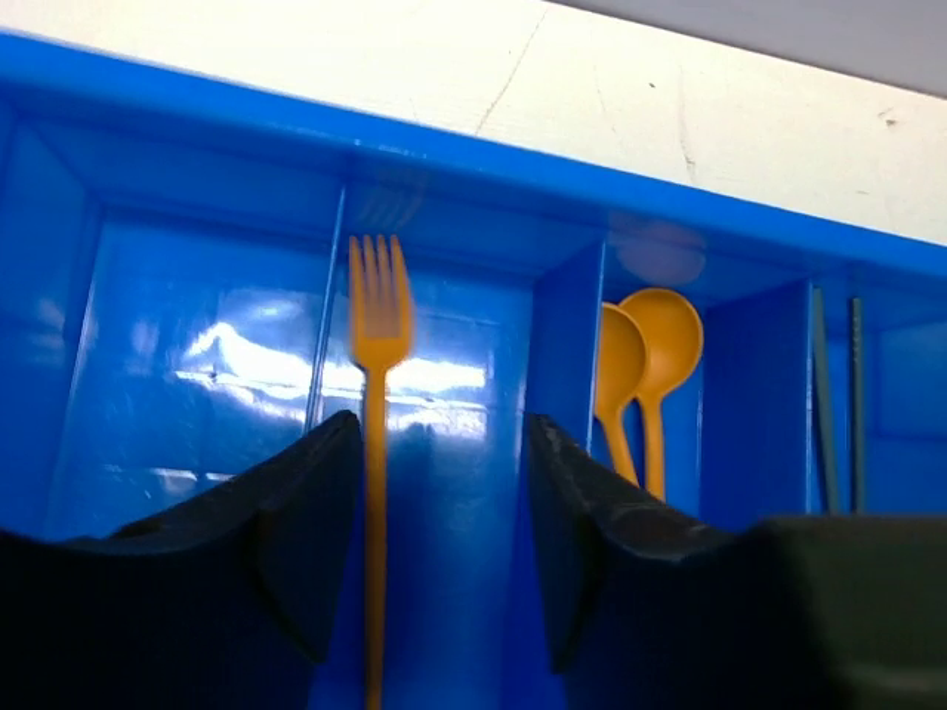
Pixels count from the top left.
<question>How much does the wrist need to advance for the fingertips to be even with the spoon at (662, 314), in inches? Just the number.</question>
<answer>3.1</answer>
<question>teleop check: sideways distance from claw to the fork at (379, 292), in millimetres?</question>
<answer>left: 26</answer>
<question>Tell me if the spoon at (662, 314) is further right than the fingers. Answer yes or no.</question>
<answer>Yes.</answer>
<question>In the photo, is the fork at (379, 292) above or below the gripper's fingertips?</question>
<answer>Above.</answer>
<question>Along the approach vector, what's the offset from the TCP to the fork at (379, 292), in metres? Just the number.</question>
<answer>0.074</answer>
